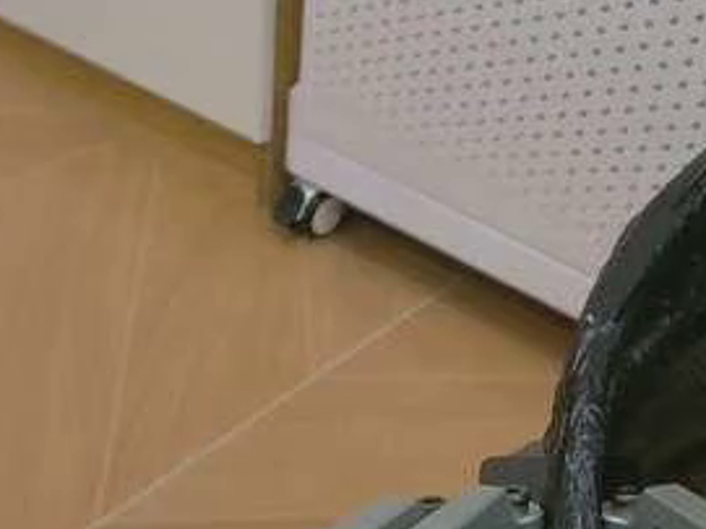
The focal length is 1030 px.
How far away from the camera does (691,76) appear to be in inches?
26.16

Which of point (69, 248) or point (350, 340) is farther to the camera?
point (69, 248)

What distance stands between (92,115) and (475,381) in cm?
55.8

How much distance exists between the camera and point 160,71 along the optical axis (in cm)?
102.3

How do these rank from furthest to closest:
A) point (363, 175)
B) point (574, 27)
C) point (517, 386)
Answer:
point (363, 175), point (517, 386), point (574, 27)

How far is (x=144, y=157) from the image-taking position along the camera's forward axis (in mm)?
1087

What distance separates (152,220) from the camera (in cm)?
99.0

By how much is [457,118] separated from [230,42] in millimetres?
243

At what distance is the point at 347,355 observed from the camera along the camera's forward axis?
0.85 meters

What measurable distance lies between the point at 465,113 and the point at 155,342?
304 millimetres

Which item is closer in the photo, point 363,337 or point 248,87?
point 363,337

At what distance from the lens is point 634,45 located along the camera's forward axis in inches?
26.97

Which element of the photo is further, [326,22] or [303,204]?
[303,204]

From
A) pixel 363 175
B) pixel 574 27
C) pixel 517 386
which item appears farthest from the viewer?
pixel 363 175

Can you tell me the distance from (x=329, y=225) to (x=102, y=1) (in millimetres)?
318

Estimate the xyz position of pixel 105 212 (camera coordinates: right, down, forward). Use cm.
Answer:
(-22.6, -4.9, 99.7)

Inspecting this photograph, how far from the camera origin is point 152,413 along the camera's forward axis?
775 mm

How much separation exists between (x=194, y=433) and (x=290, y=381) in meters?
0.09

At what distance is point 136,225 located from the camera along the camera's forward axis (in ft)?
3.23

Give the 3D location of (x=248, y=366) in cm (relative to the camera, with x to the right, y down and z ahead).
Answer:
(-7.9, 7.9, 82.7)

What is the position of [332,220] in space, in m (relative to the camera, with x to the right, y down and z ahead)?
(-0.017, -0.042, 0.977)

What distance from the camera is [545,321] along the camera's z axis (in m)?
0.91

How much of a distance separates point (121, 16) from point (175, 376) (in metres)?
0.40
